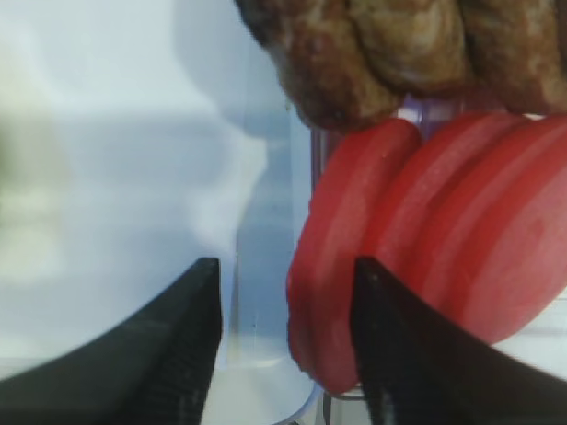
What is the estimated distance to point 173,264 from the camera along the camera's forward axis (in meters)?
0.185

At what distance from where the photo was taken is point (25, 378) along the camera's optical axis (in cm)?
6.3

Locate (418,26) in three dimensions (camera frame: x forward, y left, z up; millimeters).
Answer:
(85, -26, 36)

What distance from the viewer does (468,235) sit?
0.117 meters

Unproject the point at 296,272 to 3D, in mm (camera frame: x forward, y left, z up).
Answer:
(113, -3, -15)

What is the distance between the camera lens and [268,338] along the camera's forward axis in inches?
7.68

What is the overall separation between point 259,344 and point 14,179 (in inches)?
4.64

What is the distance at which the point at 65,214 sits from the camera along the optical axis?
17.9 cm

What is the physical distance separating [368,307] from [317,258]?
0.016 meters

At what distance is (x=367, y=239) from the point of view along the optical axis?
116 millimetres

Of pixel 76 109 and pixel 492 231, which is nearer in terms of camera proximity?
pixel 492 231

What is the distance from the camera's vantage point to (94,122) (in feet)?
0.539

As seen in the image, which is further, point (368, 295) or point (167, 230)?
point (167, 230)

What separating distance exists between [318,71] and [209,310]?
5.9cm

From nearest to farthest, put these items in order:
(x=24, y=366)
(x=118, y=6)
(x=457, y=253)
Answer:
(x=457, y=253) < (x=118, y=6) < (x=24, y=366)

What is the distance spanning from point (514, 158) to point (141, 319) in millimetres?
95

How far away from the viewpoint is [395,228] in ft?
0.379

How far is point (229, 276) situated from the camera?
0.185m

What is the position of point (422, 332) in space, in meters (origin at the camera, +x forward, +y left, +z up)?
(0.080, -0.024, -0.021)

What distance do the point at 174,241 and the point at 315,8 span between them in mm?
123

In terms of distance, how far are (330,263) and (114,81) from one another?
104 millimetres

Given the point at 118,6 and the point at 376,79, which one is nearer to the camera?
the point at 376,79

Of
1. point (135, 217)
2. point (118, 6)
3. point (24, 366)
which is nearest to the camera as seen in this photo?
point (118, 6)
